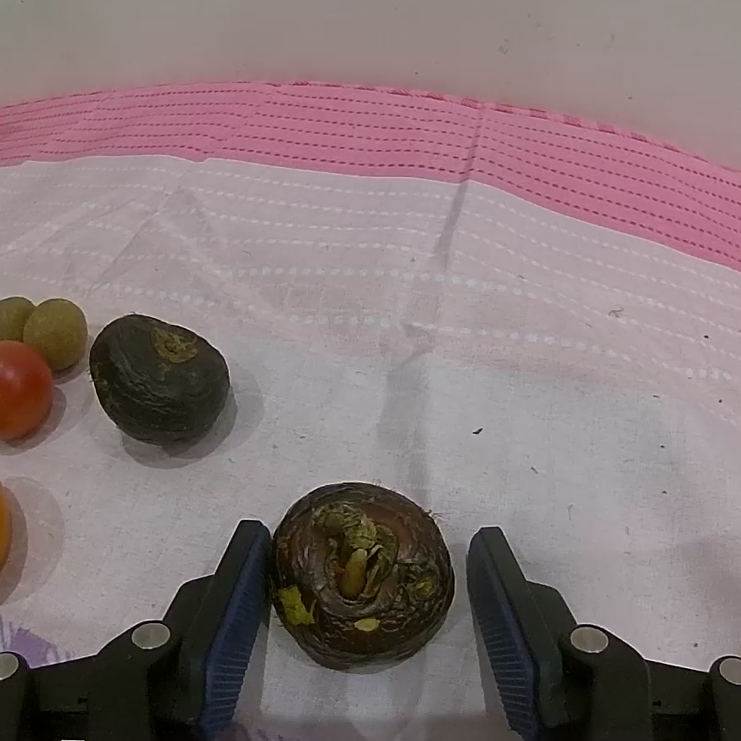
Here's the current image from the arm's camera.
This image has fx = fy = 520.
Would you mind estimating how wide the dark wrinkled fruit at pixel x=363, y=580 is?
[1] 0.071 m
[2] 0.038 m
[2] 0.038 m
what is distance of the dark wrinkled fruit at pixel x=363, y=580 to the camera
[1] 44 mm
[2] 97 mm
[2] 97 mm
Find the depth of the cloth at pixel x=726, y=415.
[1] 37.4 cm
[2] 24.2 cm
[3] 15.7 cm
[3] 15.7 cm
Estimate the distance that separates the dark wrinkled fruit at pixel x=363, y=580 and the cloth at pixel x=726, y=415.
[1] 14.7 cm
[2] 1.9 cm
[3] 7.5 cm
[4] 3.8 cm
[1] 14.7 cm
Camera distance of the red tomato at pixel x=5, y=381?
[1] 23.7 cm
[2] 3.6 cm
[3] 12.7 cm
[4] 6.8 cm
[3] 12.7 cm
